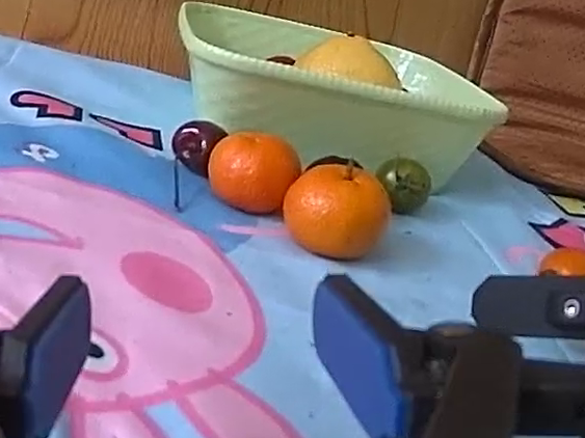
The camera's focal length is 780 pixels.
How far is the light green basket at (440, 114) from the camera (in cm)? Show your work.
True size: about 15.1 cm
Opposite edges: (189, 64), (484, 138)
Apparent size = sqrt((484 - 189)^2 + (138 - 64)^2) = 304 px
Distance = focal length * true size / apparent size = 780 * 15.1 / 304 = 38.7 cm
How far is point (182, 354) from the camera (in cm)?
21.8
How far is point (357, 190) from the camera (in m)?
0.290
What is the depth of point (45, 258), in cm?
25.0
